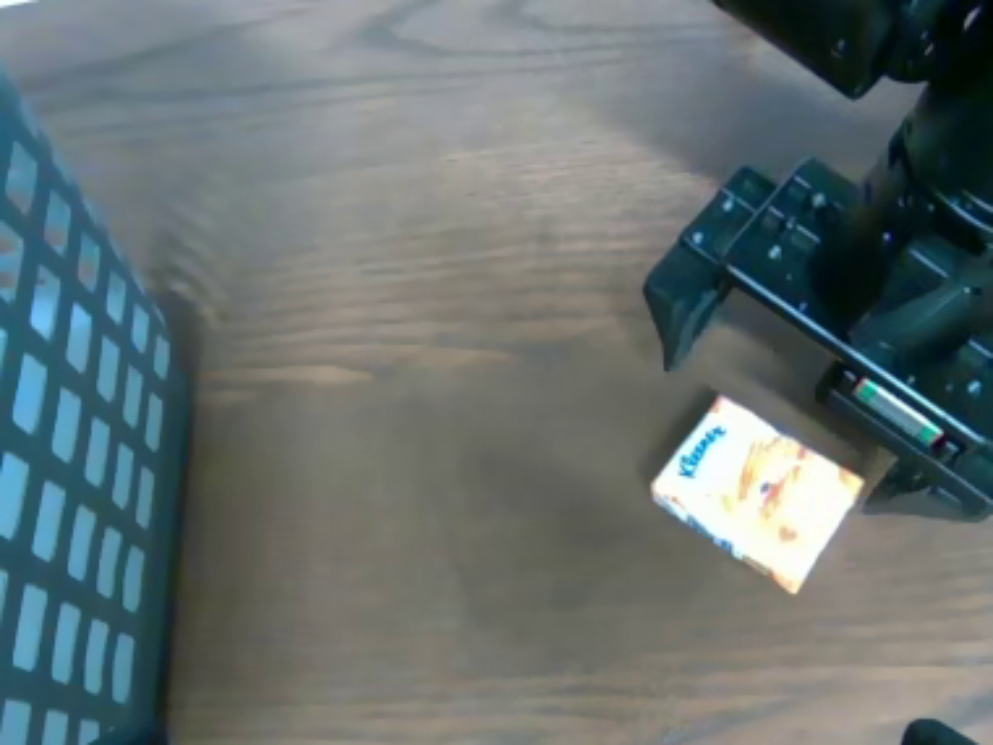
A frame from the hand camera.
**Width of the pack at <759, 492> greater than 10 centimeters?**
nope

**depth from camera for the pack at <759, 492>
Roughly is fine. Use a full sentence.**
In camera coordinates, the pack at <759, 492> has a depth of 36 centimeters.

